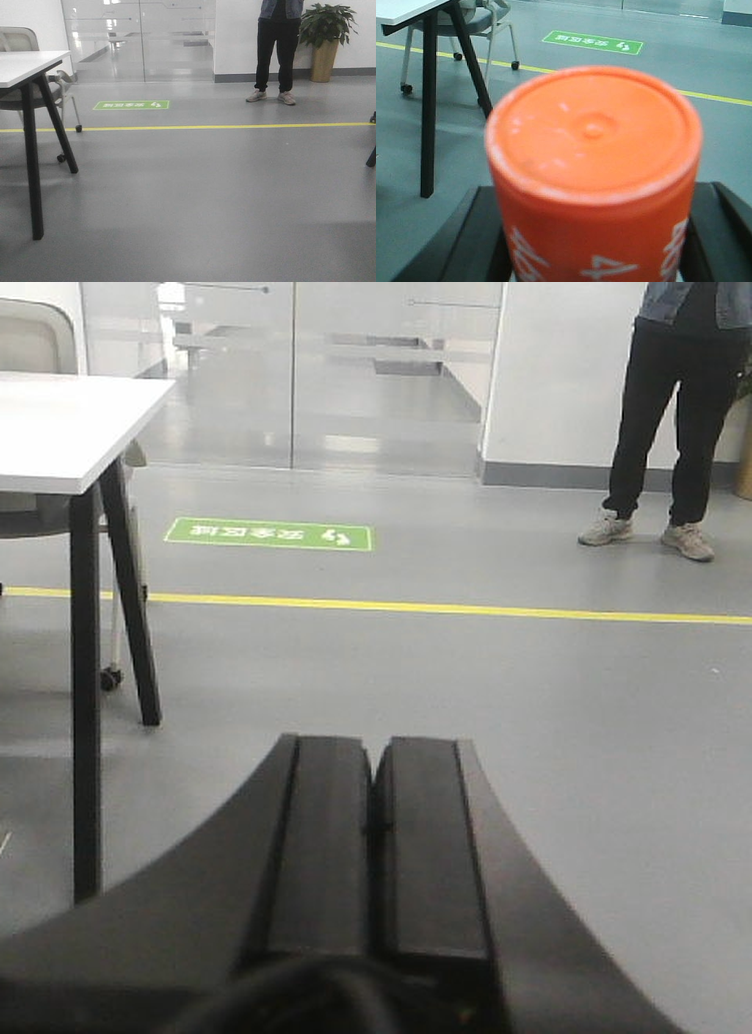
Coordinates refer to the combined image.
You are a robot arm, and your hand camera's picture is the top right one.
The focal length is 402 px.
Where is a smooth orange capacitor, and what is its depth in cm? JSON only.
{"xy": [595, 155], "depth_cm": 7.5}
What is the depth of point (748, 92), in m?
2.388
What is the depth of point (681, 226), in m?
0.079
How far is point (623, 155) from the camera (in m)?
0.075
